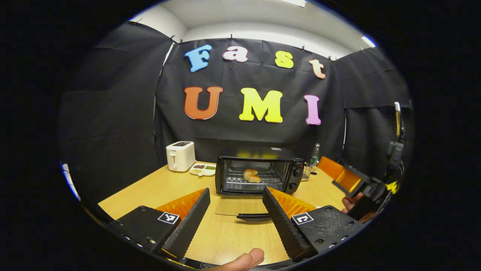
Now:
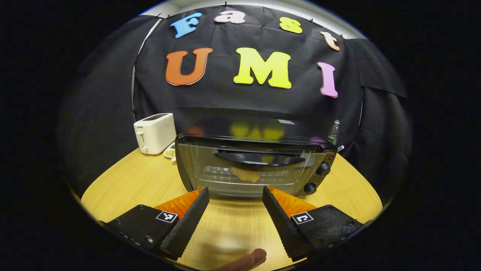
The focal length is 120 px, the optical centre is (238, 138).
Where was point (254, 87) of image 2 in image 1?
[254, 122]
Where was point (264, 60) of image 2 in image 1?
[262, 99]
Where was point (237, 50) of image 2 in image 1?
[241, 90]
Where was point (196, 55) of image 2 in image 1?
[210, 93]
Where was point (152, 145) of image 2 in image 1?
[181, 164]
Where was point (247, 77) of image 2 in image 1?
[249, 115]
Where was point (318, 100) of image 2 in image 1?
[304, 129]
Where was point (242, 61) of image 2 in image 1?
[245, 100]
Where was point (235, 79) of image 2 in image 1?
[240, 117]
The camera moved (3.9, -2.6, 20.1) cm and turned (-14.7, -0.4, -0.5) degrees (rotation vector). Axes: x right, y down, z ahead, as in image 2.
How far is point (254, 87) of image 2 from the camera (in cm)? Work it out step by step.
Match in image 1: (254, 122)
Lens distortion: too large to triangulate
Estimated depth ≈ 57.3 cm
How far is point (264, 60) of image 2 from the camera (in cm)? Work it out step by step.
Match in image 1: (262, 99)
Lens distortion: too large to triangulate
Estimated depth ≈ 52.8 cm
